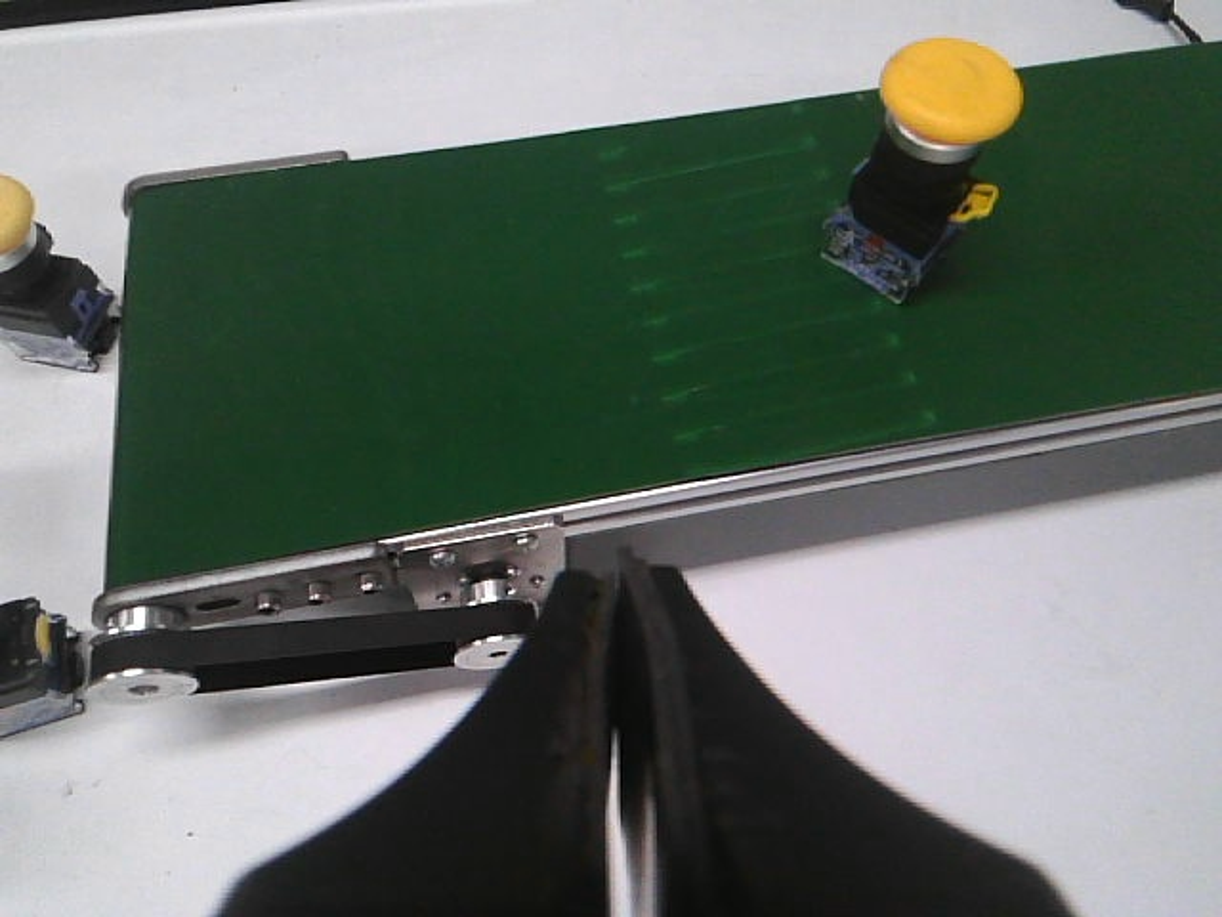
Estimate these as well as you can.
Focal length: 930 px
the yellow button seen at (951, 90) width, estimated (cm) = 3.7
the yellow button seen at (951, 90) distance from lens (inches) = 10.1
